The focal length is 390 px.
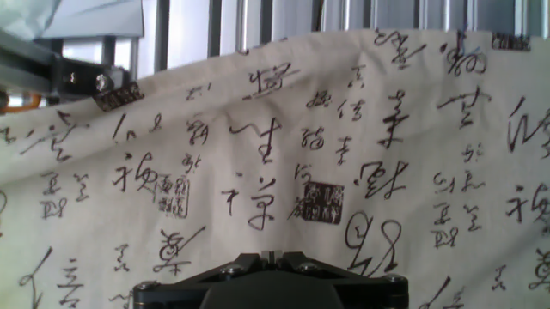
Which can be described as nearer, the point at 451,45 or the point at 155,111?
the point at 155,111

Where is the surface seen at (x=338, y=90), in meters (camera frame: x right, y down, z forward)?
(0.047, -0.047, 0.303)

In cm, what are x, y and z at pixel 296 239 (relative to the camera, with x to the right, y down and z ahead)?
(1.4, 6.8, 29.8)

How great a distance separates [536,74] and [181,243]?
0.307 meters

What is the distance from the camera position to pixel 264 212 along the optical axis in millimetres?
298

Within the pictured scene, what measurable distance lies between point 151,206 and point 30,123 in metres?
0.104

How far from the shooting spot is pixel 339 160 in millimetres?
302

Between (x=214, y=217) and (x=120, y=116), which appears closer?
(x=120, y=116)

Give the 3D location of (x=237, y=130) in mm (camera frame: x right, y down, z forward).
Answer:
(-31, -16, 300)

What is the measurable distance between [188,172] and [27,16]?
0.564 ft

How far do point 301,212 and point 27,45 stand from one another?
215 mm

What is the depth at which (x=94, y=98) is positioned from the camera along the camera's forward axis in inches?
11.31

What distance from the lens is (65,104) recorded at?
11.22 inches

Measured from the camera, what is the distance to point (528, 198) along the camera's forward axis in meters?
0.304

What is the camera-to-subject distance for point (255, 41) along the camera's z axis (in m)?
0.305

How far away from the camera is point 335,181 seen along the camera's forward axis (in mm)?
301

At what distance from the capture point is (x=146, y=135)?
0.300m

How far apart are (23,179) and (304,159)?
0.697 feet

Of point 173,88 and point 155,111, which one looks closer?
point 155,111

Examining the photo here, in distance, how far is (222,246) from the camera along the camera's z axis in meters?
0.297

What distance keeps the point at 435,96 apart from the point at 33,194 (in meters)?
0.316
